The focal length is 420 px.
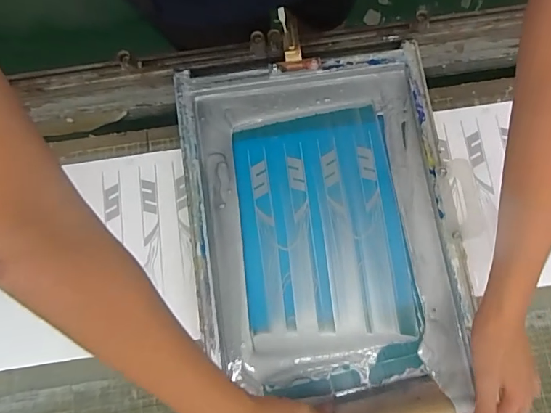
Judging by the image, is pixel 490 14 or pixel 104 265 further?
pixel 490 14

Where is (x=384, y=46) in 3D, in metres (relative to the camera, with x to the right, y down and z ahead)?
(0.185, -0.267, 0.691)

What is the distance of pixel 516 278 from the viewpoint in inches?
15.52

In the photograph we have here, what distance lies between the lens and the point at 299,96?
703 millimetres

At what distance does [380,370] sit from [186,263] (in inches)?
13.31

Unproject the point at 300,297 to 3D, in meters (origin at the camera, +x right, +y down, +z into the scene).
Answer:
(0.040, 0.139, 0.629)

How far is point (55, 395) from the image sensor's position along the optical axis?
25.59 inches

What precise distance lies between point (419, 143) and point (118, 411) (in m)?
0.61

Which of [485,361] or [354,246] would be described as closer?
[485,361]

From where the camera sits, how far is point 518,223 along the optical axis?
0.38 m

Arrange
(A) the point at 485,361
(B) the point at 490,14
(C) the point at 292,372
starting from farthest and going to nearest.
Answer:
(B) the point at 490,14 > (C) the point at 292,372 > (A) the point at 485,361

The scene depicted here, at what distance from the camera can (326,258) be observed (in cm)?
63.9

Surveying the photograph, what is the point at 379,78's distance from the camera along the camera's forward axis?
2.278 feet

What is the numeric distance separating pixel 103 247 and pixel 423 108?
513 millimetres

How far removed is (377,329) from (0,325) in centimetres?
67.4

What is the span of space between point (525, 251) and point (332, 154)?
0.35m

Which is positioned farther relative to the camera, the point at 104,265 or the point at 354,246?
the point at 354,246

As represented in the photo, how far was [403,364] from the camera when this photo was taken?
58.7 centimetres

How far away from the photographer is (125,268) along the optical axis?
1.196ft

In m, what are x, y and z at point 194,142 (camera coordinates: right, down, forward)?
(-0.124, -0.100, 0.684)

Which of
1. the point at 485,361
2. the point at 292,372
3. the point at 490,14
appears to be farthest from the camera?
the point at 490,14

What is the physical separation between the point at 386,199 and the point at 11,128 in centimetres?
50.2

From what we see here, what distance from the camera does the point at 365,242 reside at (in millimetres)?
635
